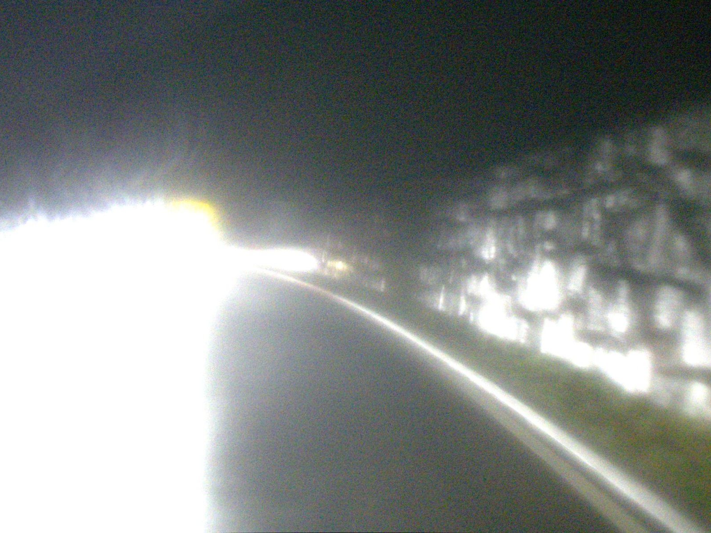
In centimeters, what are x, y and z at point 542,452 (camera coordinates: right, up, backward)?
(137, -135, -1116)

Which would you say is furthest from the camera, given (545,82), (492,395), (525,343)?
(545,82)

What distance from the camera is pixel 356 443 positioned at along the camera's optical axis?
11576 millimetres

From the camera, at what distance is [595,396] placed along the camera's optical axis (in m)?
13.4

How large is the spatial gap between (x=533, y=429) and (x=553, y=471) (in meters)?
1.97

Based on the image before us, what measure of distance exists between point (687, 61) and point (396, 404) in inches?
591

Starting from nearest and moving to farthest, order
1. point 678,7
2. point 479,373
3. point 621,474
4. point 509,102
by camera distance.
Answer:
point 621,474 → point 479,373 → point 678,7 → point 509,102

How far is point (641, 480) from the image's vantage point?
940 cm

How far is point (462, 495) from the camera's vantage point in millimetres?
9022

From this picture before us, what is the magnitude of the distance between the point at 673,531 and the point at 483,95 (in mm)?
43650

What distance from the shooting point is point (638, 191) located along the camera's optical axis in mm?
14718

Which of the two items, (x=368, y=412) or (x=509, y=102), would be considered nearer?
(x=368, y=412)

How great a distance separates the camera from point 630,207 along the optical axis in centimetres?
1485

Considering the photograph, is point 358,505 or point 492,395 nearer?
point 358,505

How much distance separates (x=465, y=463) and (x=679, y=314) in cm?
281

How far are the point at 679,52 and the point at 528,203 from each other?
6579 mm

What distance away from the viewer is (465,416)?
1307cm

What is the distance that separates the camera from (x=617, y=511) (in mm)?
8633

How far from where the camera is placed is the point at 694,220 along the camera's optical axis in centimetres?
1233

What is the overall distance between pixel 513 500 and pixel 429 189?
80.9 feet

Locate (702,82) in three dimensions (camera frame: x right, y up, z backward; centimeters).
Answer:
(590, 311, -2596)

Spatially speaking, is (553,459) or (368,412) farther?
(368,412)

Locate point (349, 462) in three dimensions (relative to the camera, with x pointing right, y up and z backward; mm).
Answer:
(-40, -1341, -10506)
